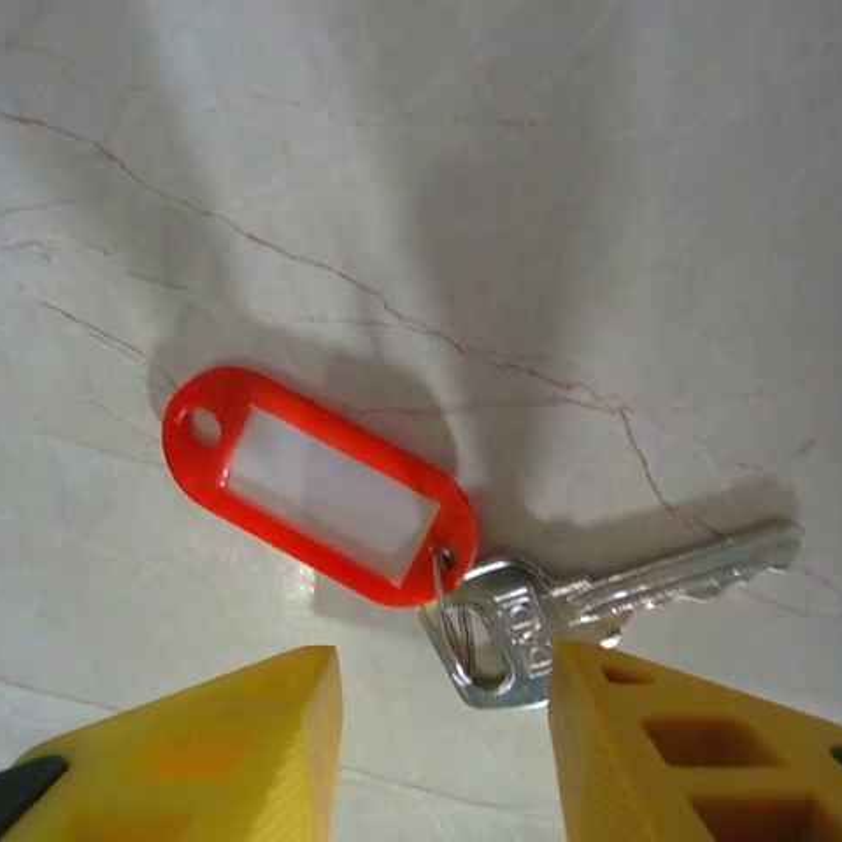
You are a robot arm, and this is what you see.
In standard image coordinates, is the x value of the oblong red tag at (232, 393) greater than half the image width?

no

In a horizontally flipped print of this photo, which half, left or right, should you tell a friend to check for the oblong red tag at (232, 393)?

right

